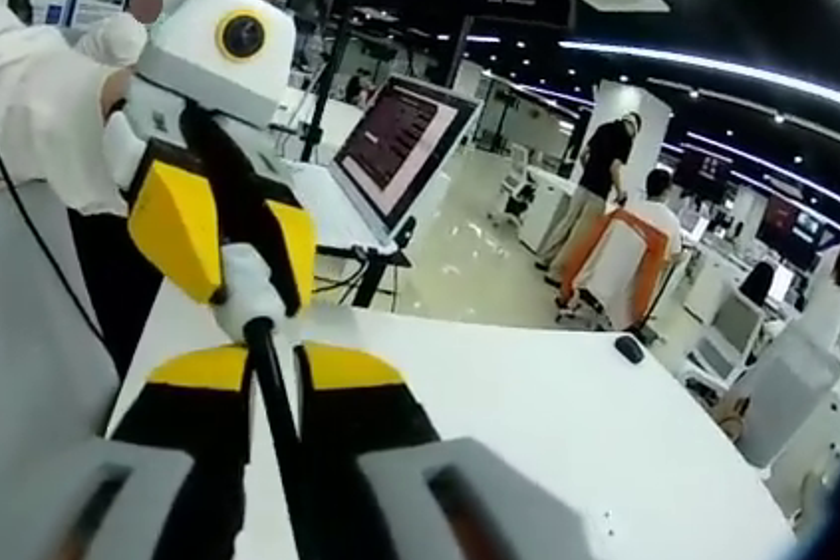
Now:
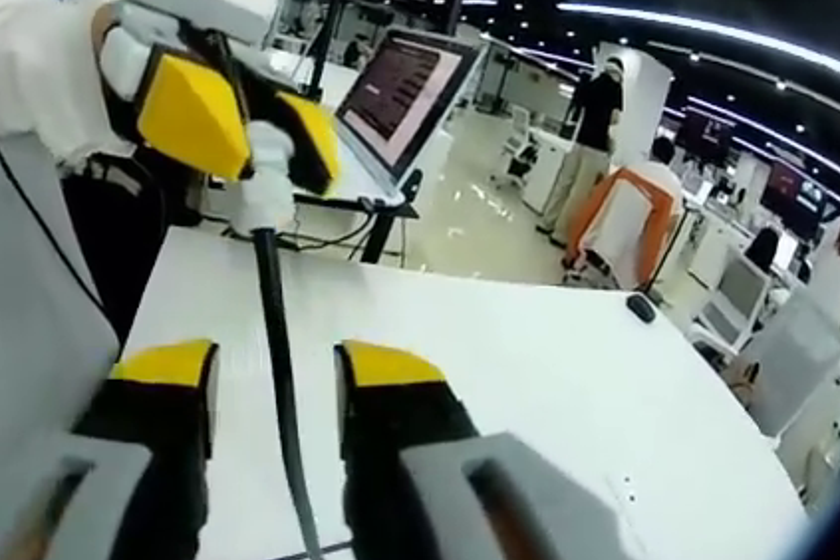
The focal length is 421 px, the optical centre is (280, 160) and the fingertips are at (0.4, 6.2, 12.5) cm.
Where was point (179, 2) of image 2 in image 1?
[187, 81]
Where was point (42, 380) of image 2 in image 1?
[46, 412]
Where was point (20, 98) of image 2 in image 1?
[40, 148]
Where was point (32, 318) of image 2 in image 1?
[39, 354]
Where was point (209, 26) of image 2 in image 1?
[215, 107]
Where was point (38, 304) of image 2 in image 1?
[45, 341]
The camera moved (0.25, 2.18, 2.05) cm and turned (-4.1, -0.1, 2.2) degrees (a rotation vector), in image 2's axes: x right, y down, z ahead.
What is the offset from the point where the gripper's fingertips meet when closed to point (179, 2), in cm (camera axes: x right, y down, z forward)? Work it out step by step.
In image 1: (187, 81)
Lens distortion: too large to triangulate
Depth by eye ≈ 19.5 cm
Right of the camera ≈ -5.0 cm
Down from the camera ≈ -7.8 cm
Offset = (right, down, depth) - fingertips = (-5.0, -7.8, 19.5) - (0.4, 6.2, 12.5) = (-5.4, -14.0, 7.0) cm
Between the fingers? no
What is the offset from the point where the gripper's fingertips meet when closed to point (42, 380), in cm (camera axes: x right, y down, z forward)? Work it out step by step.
In image 1: (46, 412)
Lens distortion: too large to triangulate
Depth by eye ≈ 26.7 cm
Right of the camera ≈ -19.3 cm
Down from the camera ≈ 17.9 cm
Offset = (right, down, depth) - fingertips = (-19.3, 17.9, 26.7) - (0.4, 6.2, 12.5) = (-19.7, 11.7, 14.2) cm
Between the fingers? no
